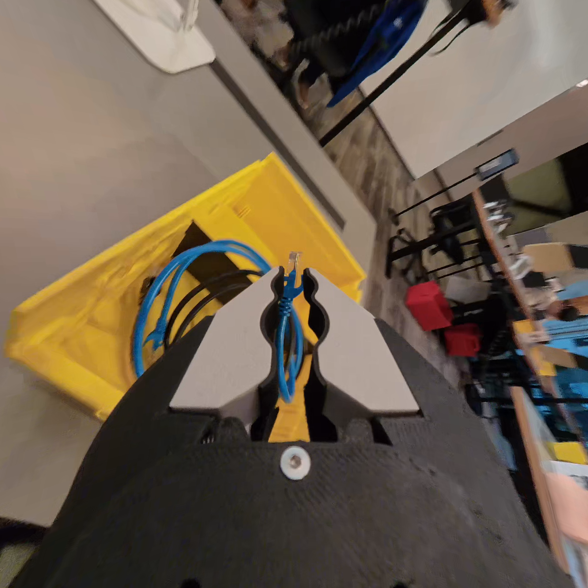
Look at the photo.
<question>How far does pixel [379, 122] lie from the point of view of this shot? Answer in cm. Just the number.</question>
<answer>393.9</answer>
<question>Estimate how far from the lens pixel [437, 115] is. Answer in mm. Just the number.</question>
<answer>3614</answer>
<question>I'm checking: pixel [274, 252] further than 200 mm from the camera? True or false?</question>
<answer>true</answer>
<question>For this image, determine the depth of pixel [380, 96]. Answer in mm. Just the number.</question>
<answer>3687</answer>
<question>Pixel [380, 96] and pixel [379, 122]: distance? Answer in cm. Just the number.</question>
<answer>33.0</answer>
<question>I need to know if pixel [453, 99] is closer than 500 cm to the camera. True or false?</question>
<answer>true</answer>
